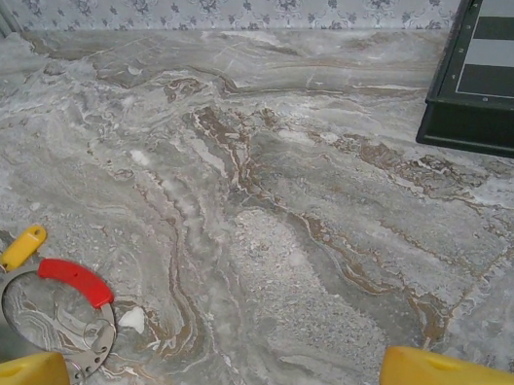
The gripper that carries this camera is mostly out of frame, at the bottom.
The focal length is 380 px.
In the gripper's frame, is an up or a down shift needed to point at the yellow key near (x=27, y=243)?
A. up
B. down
B
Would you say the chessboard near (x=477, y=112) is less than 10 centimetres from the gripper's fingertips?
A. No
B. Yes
A
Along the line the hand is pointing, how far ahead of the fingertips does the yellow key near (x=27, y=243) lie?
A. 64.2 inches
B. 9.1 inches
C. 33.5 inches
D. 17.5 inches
B
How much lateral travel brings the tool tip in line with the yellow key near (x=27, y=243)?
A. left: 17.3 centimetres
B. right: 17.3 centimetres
A
